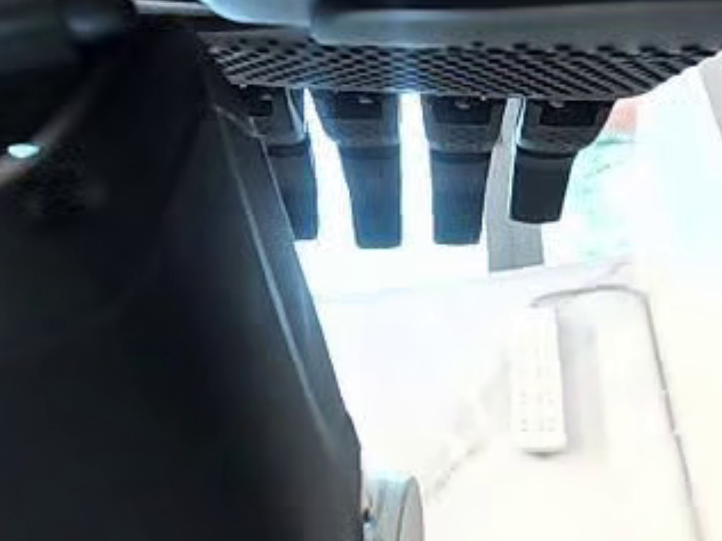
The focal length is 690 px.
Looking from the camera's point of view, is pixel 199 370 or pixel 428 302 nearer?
pixel 199 370

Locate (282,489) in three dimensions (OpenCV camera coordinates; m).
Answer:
(-0.007, 0.021, 0.070)

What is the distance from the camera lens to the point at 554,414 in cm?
63.9

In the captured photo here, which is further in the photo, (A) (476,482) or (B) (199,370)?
(A) (476,482)

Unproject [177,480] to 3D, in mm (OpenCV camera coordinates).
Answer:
(-15, 17, 62)

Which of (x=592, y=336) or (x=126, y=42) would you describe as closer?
(x=126, y=42)

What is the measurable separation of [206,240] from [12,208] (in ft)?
0.047

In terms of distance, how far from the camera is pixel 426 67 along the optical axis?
0.272 ft

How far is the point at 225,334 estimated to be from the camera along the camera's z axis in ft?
0.203

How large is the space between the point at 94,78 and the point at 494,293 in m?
0.695

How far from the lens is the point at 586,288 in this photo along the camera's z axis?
0.693 metres

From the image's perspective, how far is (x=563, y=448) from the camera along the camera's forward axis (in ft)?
2.038

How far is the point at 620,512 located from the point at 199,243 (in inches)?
23.87

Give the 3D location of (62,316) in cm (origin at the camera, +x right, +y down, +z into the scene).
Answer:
(-2.1, 0.3, 5.3)

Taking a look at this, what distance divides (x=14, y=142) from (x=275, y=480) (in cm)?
3.7

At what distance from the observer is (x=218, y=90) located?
63mm

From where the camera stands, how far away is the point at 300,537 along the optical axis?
0.240ft

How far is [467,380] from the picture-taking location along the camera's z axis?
0.687 m

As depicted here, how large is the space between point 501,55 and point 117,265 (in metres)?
0.048

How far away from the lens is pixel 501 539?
606 millimetres

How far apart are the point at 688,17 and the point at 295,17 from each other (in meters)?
0.035
